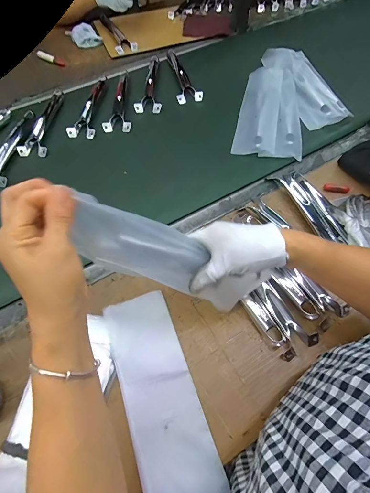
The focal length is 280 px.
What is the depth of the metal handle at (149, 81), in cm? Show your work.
Edges: (153, 56), (156, 114)
Actual size parallel to the image plane ~ 15.0 cm
Size in pixels = sqrt((156 - 153)**2 + (114 - 56)**2) = 58 px
Distance from the camera = focal length * actual size / size in pixels = 280 * 15.0 / 58 = 72.4 cm
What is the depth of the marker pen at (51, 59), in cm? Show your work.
Edges: (36, 52), (65, 66)
Actual size parallel to the image plane ~ 9.4 cm
Size in pixels = sqrt((65 - 36)**2 + (66 - 52)**2) = 32 px
Distance from the camera = focal length * actual size / size in pixels = 280 * 9.4 / 32 = 82.2 cm
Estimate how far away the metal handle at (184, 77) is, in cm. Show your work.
Edges: (171, 50), (183, 105)
Actual size parallel to the image plane ~ 14.9 cm
Size in pixels = sqrt((183 - 171)**2 + (105 - 50)**2) = 56 px
Distance from the camera = focal length * actual size / size in pixels = 280 * 14.9 / 56 = 74.5 cm
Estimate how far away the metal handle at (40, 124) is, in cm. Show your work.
Edges: (63, 93), (20, 156)
Actual size parallel to the image plane ~ 17.7 cm
Size in pixels = sqrt((63 - 20)**2 + (156 - 93)**2) = 76 px
Distance from the camera = focal length * actual size / size in pixels = 280 * 17.7 / 76 = 65.2 cm
